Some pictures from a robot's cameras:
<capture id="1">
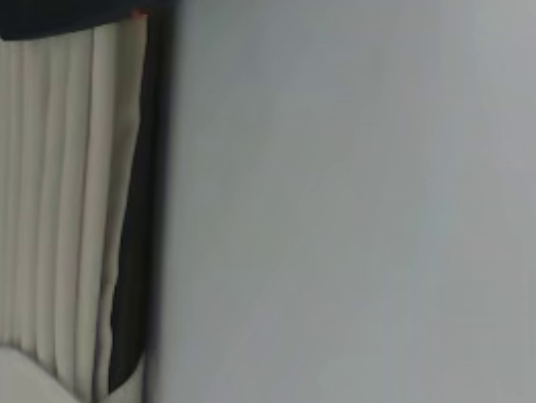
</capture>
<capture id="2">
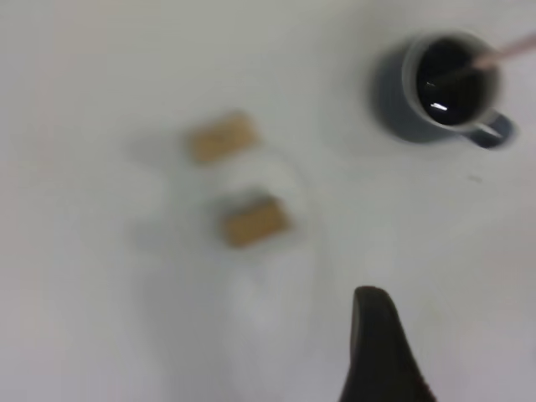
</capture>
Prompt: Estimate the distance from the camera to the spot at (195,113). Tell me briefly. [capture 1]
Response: The depth is 107.3 centimeters.

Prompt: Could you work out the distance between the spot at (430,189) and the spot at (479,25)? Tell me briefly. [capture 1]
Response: Approximately 9.1 centimeters.

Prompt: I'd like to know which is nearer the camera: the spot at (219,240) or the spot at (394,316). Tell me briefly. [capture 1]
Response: The spot at (394,316) is nearer the lens.

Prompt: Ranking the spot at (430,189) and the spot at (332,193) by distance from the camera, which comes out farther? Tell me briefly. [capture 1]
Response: The spot at (332,193) is farther.

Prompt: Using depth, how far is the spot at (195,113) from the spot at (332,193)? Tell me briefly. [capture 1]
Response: That's roughly 31.3 centimeters.

